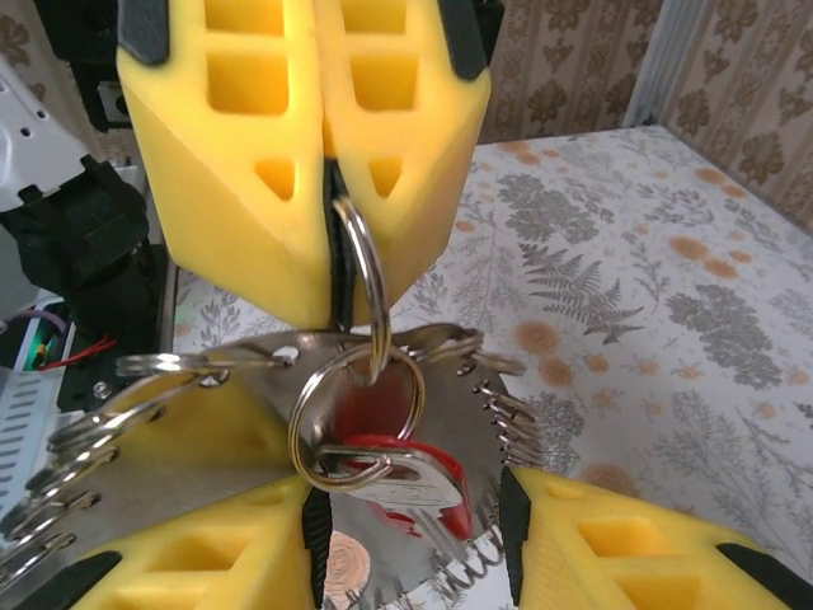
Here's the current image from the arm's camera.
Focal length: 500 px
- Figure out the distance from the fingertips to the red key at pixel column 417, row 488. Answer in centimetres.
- 0.2 centimetres
